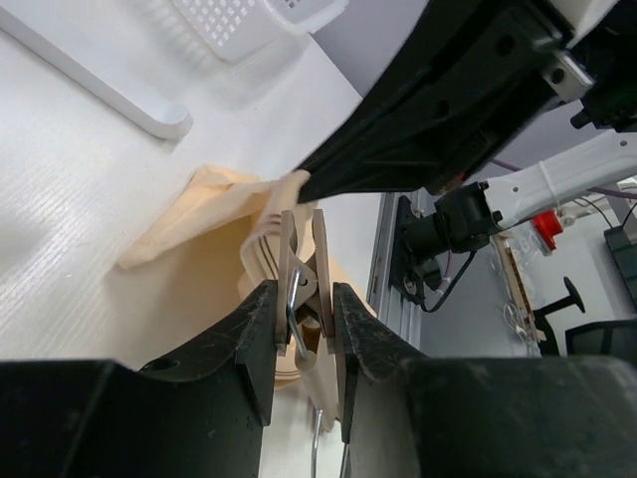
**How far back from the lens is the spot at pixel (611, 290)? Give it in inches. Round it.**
92 inches.

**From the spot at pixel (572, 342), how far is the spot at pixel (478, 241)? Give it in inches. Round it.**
78 inches.

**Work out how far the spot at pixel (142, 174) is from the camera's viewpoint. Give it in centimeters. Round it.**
32 centimeters.

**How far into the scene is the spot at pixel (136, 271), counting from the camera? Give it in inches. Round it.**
11 inches.

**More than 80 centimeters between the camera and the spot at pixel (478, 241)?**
Nope.

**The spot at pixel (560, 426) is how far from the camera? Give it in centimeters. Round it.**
3 centimeters.

